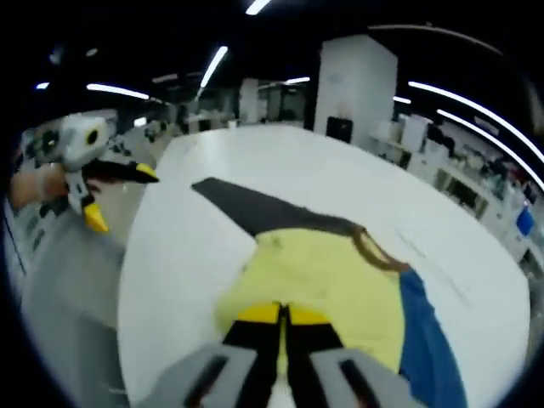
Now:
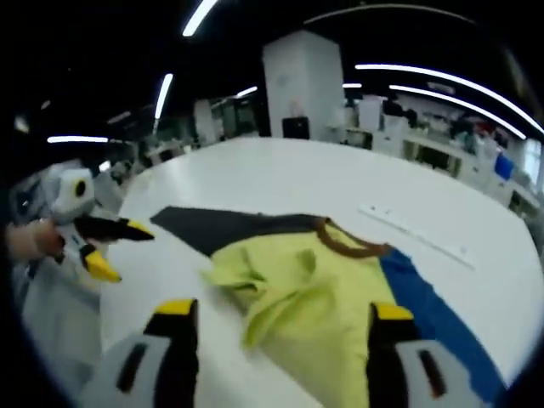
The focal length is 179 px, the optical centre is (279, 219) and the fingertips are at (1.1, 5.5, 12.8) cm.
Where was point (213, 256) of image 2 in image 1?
[258, 237]
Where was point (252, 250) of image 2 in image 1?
[295, 239]
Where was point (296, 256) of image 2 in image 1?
[330, 254]
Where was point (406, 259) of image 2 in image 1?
[420, 281]
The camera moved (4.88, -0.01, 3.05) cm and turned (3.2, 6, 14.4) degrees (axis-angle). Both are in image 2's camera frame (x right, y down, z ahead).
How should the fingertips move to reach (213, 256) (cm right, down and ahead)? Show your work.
Same point in image 1: (258, 237)
Lens distortion: too large to triangulate
Estimated depth ≈ 28.1 cm
Right of the camera ≈ -11.1 cm
Down from the camera ≈ 6.2 cm
Offset = (right, down, depth) - fingertips = (-11.1, 6.2, 28.1) - (1.1, 5.5, 12.8) = (-12.2, 0.7, 15.3) cm
Between the fingers? no
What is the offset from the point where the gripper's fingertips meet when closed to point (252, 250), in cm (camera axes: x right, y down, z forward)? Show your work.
Same point in image 1: (295, 239)
Lens distortion: small
Without the rotation = (295, 239) rotated by (-3.2, -6, -14.4) degrees = (282, 247)
Parallax in x = 282 - 252 = 30 px
Pixels from centre = 282 - 279 = 3 px
Depth = (focal length · move right - pixels from centre · move ahead) / parallax = (179 · 4.88 - 3 · 3.05) / 30 = (873.52 - 9.15) / 30 = 864.37 / 30 = 28.8 cm
Right of the camera ≈ -4.6 cm
Down from the camera ≈ 5.1 cm
Offset = (right, down, depth) - fingertips = (-4.6, 5.1, 28.8) - (1.1, 5.5, 12.8) = (-5.7, -0.4, 16.0) cm
Between the fingers? no
